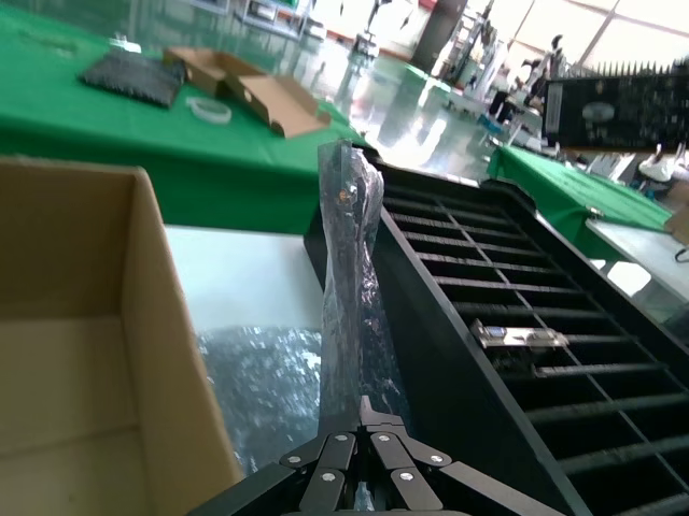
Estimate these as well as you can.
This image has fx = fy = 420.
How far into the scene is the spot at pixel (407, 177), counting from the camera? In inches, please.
22.9
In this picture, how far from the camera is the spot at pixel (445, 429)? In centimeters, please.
32.4
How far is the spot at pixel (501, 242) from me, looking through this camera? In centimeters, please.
58.3
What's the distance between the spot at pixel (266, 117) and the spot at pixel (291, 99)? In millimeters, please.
187
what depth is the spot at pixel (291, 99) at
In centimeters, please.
117.1
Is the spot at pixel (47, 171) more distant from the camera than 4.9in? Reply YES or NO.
YES
